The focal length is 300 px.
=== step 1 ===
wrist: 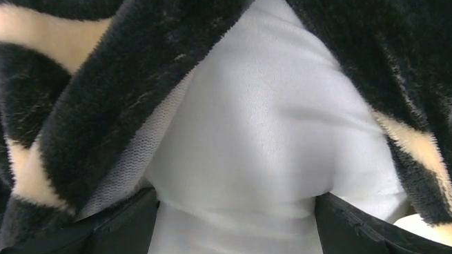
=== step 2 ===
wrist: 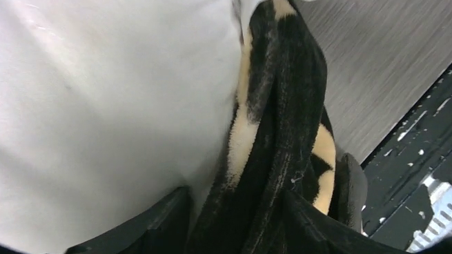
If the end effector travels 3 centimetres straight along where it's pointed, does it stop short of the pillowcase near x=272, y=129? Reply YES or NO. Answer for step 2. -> NO.
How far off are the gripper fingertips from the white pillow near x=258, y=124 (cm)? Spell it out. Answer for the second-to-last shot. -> Four centimetres.
